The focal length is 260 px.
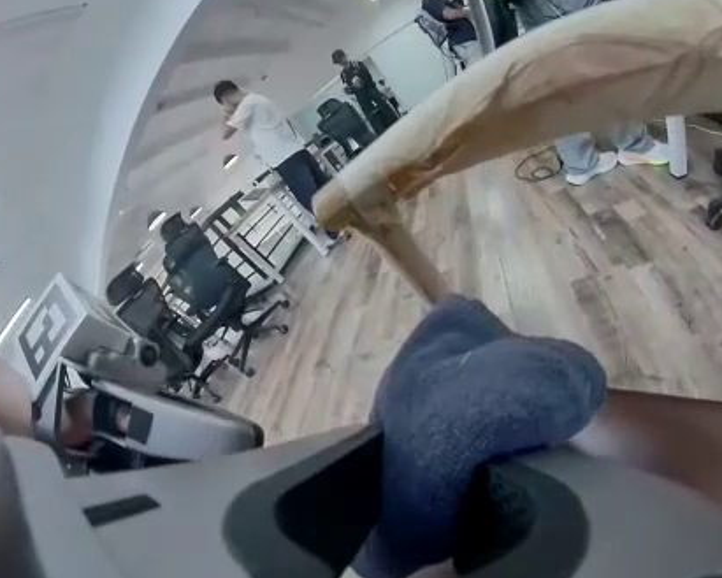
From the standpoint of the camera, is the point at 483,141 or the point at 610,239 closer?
the point at 483,141

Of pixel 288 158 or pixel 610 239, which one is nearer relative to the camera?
pixel 610 239

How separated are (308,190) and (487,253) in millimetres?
1735

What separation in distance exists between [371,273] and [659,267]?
1.395m

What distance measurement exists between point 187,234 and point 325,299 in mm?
1451

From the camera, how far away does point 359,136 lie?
2979mm

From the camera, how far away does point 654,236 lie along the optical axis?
1.737 ft

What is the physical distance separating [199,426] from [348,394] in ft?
3.237

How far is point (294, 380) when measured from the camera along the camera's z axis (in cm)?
140.4

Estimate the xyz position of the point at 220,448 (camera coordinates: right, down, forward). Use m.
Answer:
(-0.083, 0.088, 0.134)

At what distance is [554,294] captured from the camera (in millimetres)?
693

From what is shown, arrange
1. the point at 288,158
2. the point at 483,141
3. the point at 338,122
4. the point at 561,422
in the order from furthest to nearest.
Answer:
the point at 338,122 > the point at 288,158 > the point at 483,141 > the point at 561,422

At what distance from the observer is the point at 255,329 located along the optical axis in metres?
1.988

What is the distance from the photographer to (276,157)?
6.881ft

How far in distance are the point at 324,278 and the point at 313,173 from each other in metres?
0.969

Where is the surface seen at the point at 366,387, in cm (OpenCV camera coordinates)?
(1.3, 38.4, 100.9)

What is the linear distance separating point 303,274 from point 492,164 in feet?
6.078

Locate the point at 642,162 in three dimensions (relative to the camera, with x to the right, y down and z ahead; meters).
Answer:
(1.182, -0.587, 0.705)

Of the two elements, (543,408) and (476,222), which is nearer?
(543,408)

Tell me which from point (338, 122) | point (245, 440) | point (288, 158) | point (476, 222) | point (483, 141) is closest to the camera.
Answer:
point (483, 141)

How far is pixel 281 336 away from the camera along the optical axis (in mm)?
1899

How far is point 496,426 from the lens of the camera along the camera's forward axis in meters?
0.067

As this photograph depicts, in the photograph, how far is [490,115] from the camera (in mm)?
96
